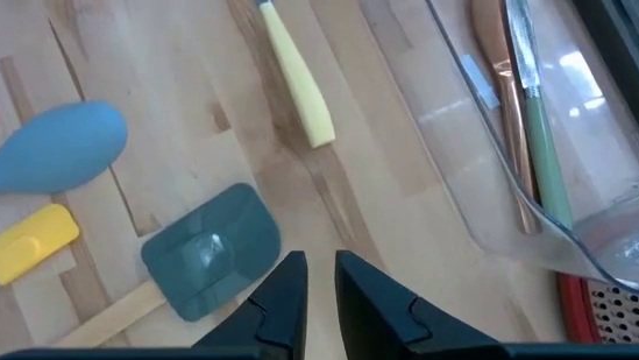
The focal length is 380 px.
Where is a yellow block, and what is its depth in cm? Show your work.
Location: (29, 242)
Opposite edges: (18, 222), (42, 261)
Span in the image = √((42 − 18)² + (261 − 222)²) = 46 px
Physical span ≈ 3.1 cm
Depth = focal length × physical span ÷ span in the image = 380 × 3.1 ÷ 46 = 25.6 cm
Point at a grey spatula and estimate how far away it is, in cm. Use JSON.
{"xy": [213, 252], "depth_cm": 24.5}
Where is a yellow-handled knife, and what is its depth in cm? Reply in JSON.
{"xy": [296, 78], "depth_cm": 25.7}
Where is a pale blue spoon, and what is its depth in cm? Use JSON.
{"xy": [32, 156], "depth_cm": 24.9}
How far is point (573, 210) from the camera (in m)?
0.266
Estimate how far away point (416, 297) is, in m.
0.076
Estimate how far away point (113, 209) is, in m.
0.254
